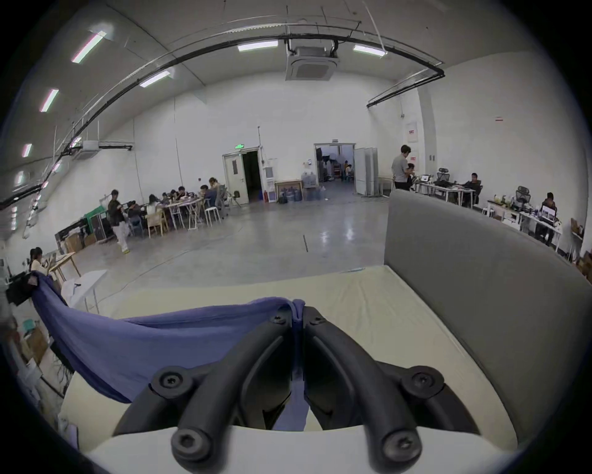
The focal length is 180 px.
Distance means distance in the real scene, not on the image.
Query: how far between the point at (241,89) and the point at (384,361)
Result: About 26.2 ft apart.
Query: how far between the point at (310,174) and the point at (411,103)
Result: About 18.2 ft apart.
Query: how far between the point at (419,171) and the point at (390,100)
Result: About 11.4 ft apart.
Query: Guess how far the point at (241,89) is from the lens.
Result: That's 16.3 ft.
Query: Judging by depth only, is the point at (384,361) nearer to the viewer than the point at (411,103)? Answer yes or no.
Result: yes
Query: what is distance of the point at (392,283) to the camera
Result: Estimated at 3.0 ft.
